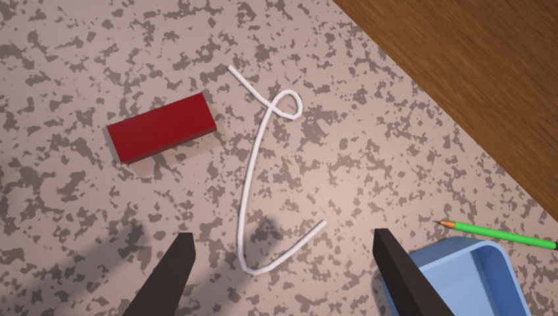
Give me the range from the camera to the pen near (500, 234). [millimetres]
The depth is 262 millimetres.
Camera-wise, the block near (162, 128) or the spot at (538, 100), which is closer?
Going with the block near (162, 128).
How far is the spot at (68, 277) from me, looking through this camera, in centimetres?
Looks like 21.3 centimetres.
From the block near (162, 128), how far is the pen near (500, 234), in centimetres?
Close to 30.6 centimetres.
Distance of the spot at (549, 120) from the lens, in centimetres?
Its depth is about 139.8 centimetres.
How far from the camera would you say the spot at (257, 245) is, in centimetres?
Close to 23.6 centimetres.
